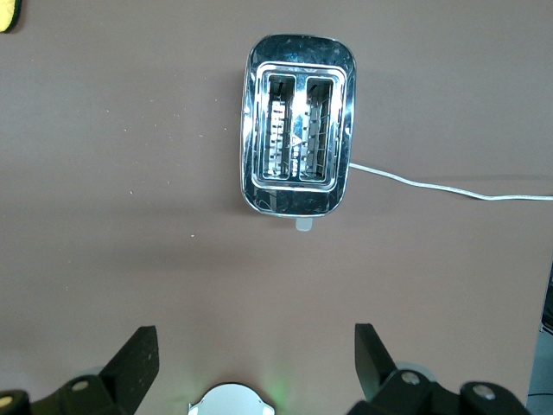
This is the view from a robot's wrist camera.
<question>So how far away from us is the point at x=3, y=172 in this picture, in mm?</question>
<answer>That's 625 mm.</answer>
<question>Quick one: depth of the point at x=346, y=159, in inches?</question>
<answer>That's 18 in.</answer>
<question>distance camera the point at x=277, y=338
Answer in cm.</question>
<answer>71 cm from the camera.</answer>
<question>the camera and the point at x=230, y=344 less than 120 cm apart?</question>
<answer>yes</answer>
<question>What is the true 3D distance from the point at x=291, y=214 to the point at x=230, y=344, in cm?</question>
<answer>About 38 cm, straight-line.</answer>
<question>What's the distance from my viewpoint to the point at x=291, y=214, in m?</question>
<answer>That's 0.48 m.</answer>
